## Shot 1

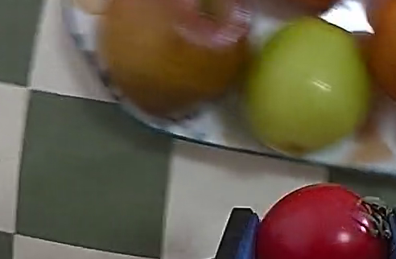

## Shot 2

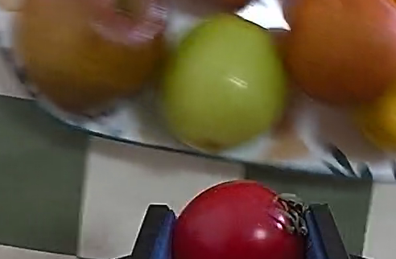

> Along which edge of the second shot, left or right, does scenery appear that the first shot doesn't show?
right
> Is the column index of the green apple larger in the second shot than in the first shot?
no
